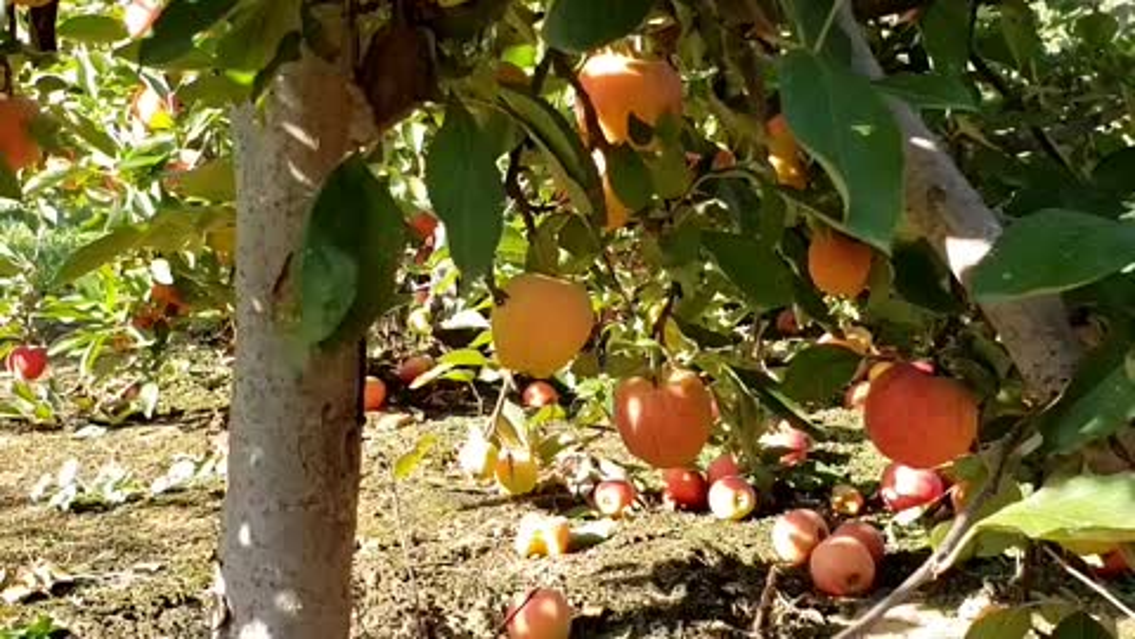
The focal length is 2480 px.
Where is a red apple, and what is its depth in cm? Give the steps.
Position in the image: (909, 486)
Endpoints: (880, 486), (944, 488)
Apparent size = √((944 − 880)² + (488 − 486)²) = 64 px
True size ≈ 8.0 cm
Distance = focal length × true size / apparent size = 2480 × 8.0 / 64 = 310.0 cm
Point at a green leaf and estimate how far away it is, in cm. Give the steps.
Position in the image: (847, 140)
Endpoints: (802, 50), (890, 252)
Apparent size = √((890 − 802)² + (252 − 50)²) = 220 px
True size ≈ 8.9 cm
Distance = focal length × true size / apparent size = 2480 × 8.9 / 220 = 100.3 cm
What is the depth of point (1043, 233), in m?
1.054
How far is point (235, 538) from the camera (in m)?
1.438
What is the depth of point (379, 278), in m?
1.201
